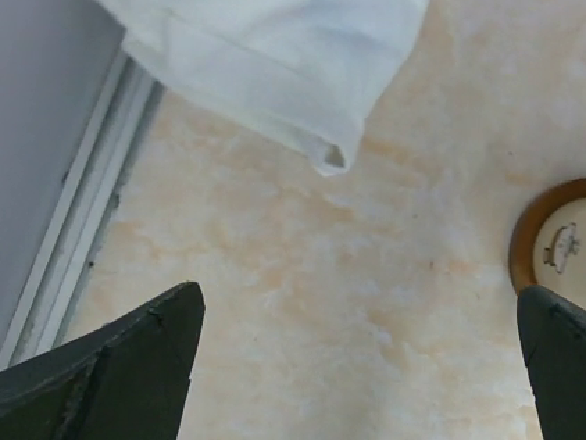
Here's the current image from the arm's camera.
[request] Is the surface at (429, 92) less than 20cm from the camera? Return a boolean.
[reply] False
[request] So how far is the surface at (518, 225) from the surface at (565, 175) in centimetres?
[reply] It comes to 4.9cm.
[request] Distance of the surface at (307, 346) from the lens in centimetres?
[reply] Roughly 36.8cm.
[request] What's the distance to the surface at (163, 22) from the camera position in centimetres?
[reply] About 35.5cm from the camera.
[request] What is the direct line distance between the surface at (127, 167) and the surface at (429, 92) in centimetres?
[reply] approx 21.3cm
